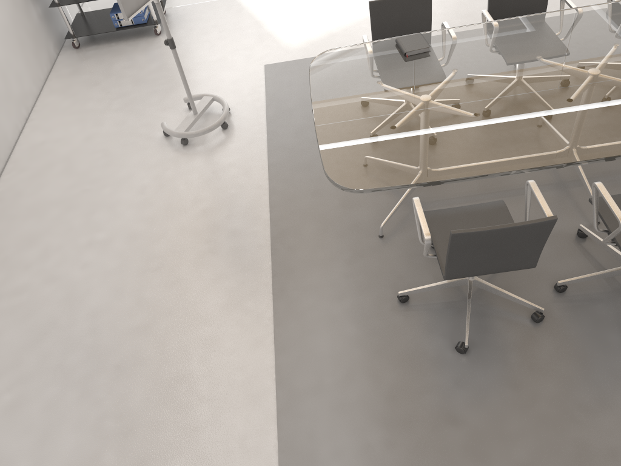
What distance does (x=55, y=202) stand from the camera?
3.86 m

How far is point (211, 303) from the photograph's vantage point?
307cm

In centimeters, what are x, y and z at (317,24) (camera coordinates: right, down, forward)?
(7, -199, 515)

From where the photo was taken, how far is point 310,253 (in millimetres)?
3219

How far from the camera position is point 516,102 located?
2.78 metres

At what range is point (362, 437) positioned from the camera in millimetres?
2441

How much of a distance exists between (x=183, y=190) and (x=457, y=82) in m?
1.96

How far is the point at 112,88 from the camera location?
4844 millimetres

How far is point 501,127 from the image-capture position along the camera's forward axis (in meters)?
2.65

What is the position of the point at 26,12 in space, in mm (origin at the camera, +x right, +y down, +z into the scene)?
(-2604, -2021, 4930)

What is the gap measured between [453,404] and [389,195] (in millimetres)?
1426

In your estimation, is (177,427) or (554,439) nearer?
(554,439)

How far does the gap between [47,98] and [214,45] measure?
160 cm

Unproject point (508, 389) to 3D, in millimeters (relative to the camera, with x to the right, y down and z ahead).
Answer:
(921, 727, 2503)

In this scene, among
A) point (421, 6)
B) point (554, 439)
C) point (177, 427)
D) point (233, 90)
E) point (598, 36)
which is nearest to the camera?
point (554, 439)

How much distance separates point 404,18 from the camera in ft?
12.0

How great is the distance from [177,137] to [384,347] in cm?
232

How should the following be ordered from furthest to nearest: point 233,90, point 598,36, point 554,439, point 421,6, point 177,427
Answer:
point 233,90
point 421,6
point 598,36
point 177,427
point 554,439

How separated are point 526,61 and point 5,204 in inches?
143

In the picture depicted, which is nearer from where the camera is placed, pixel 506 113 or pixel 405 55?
pixel 506 113

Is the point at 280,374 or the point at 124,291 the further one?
the point at 124,291

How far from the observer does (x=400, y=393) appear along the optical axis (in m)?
2.56

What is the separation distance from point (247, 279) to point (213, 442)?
0.96m
